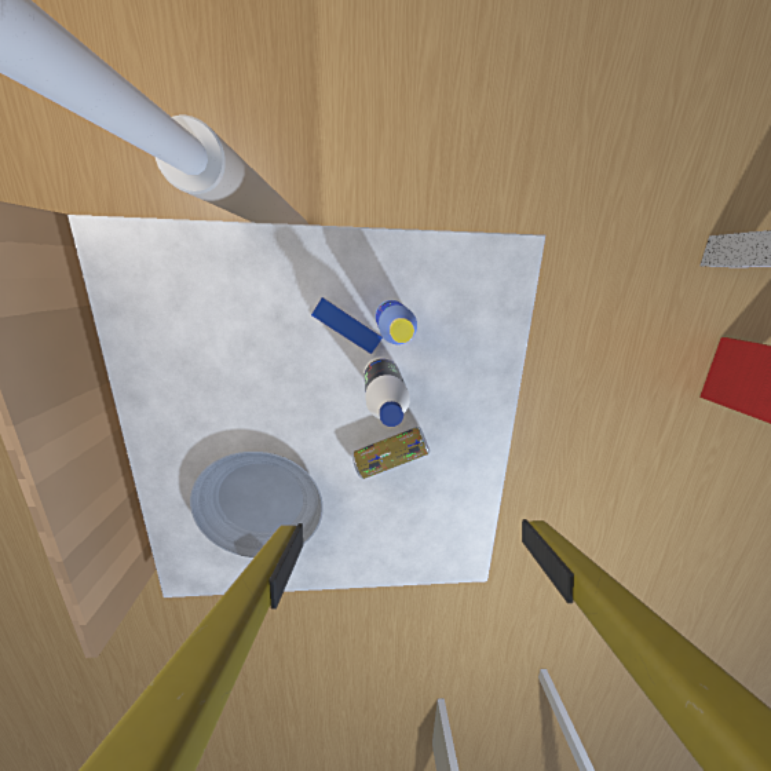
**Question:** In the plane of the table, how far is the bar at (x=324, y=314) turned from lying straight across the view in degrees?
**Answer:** 35 degrees.

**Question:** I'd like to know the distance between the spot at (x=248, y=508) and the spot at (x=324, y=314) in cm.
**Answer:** 40.3 centimetres.

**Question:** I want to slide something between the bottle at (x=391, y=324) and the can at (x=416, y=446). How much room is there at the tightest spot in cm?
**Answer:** 17.2 centimetres.

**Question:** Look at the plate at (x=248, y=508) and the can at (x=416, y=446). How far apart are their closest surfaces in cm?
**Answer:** 8.1 centimetres.

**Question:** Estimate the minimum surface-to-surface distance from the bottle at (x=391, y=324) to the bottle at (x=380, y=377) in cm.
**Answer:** 4.3 centimetres.

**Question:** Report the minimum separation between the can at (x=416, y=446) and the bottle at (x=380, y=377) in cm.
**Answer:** 8.0 centimetres.

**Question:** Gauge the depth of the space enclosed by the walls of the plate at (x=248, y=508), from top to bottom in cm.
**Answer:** 2.5 centimetres.

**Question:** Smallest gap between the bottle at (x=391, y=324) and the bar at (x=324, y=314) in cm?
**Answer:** 1.0 centimetres.

